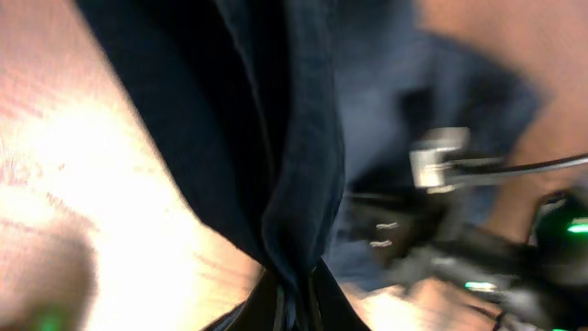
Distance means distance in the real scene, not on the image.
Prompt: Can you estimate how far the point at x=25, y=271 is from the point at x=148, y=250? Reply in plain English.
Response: A straight line from the point at x=148, y=250 to the point at x=25, y=271 would be 0.086 m long.

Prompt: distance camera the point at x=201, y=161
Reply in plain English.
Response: From the lens, the point at x=201, y=161 is about 0.235 m away.

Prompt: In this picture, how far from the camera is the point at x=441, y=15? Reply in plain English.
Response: The distance between the lens and the point at x=441, y=15 is 0.297 m.

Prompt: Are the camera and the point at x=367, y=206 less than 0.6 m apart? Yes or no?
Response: yes

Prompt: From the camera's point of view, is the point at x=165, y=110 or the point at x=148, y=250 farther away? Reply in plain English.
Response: Of the pair the point at x=148, y=250 and the point at x=165, y=110, the one farther out is the point at x=148, y=250.

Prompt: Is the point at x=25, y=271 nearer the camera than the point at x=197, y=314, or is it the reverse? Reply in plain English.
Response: Comparing the point at x=25, y=271 and the point at x=197, y=314, the smaller distance from the camera belongs to the point at x=25, y=271.

